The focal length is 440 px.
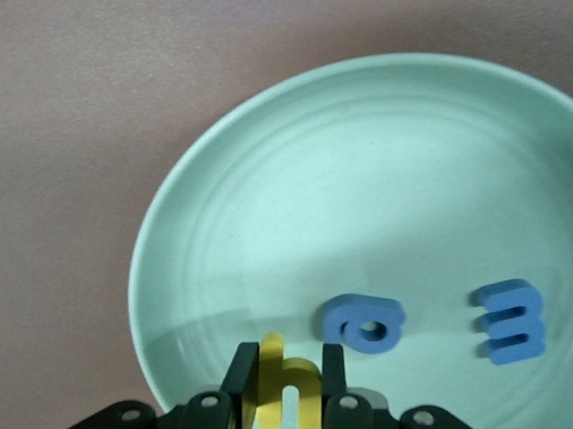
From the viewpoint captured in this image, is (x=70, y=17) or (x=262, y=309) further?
(x=262, y=309)

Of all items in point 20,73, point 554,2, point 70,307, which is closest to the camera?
point 554,2

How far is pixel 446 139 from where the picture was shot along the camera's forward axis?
6.24 inches

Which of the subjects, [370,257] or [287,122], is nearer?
[287,122]

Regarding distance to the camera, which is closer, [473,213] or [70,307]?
[473,213]

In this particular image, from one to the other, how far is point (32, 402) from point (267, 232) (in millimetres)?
154

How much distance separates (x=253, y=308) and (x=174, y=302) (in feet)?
0.107

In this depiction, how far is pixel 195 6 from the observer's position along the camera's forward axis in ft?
0.513

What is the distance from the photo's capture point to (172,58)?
163 mm

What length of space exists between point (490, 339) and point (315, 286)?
80 millimetres

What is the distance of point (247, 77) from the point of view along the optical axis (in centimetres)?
16.3

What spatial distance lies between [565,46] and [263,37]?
108mm

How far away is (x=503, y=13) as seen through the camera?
0.485ft

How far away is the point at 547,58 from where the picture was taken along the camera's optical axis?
0.151 m

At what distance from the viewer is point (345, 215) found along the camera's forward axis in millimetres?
173

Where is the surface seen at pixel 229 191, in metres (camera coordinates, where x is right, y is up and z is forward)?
(-0.022, 0.009, 0.171)

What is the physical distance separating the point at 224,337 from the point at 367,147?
0.103 metres

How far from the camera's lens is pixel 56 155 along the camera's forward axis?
180 mm

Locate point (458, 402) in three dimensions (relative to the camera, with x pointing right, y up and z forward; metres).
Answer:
(0.080, -0.088, 0.199)

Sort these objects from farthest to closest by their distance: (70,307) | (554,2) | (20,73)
1. (70,307)
2. (20,73)
3. (554,2)

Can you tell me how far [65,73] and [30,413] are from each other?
17.0 centimetres

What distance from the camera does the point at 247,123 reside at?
0.482 ft

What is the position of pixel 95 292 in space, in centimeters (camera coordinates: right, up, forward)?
(-8.4, -3.5, 20.0)
